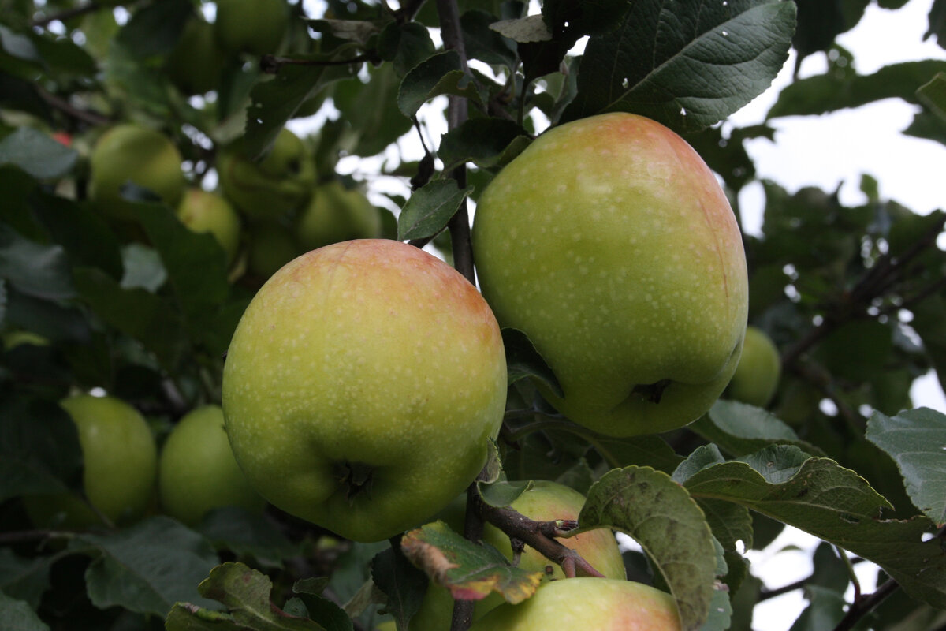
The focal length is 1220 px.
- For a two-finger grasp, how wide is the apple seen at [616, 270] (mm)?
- For the apple seen at [616, 270], the width is 84 mm.
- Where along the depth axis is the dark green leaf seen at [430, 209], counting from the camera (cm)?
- The range from the camera to the dark green leaf seen at [430, 209] is 33.1 cm.
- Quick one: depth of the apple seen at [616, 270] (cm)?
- Looking through the camera, the apple seen at [616, 270] is about 30.8 cm away.
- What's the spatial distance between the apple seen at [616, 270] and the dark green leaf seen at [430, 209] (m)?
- The apple seen at [616, 270] and the dark green leaf seen at [430, 209] are 0.056 m apart.
